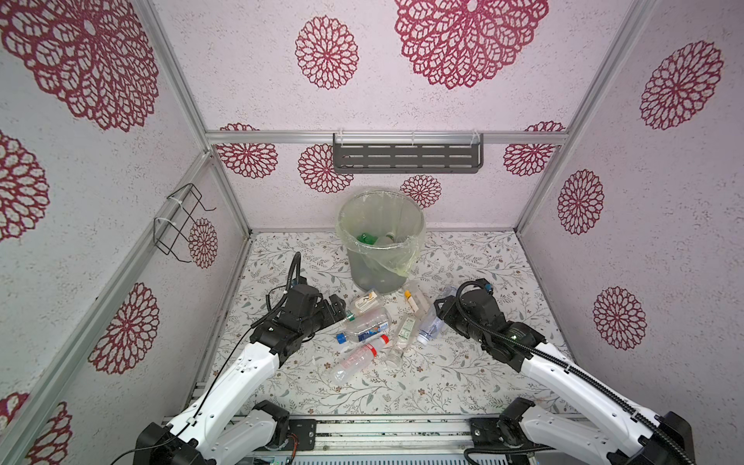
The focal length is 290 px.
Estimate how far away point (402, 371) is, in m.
0.862
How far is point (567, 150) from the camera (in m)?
0.968
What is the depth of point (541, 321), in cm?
96.8
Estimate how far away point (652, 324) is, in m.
0.702
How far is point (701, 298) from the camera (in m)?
0.592
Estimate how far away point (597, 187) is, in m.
0.862
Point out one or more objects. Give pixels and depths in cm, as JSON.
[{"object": "grey mesh waste bin", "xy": [381, 231], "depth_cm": 105.6}, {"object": "green plastic bin liner", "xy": [387, 229], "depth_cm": 105.4}]
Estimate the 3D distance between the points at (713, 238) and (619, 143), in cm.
34.3
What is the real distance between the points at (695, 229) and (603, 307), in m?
0.318
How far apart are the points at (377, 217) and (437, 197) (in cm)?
31.6
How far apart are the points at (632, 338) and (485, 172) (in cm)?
67.5
